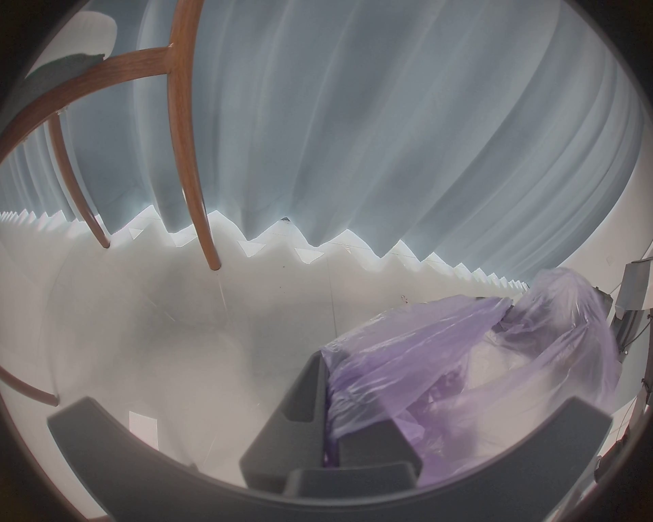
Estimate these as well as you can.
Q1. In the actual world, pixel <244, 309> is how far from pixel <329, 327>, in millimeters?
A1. 194 mm.

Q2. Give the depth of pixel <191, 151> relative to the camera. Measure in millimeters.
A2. 174 mm.

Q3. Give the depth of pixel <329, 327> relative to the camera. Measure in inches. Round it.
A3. 16 in.

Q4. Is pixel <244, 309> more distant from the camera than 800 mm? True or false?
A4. False.

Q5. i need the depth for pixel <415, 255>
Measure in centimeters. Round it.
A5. 63 cm.

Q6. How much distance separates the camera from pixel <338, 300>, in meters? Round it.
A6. 0.45 m.

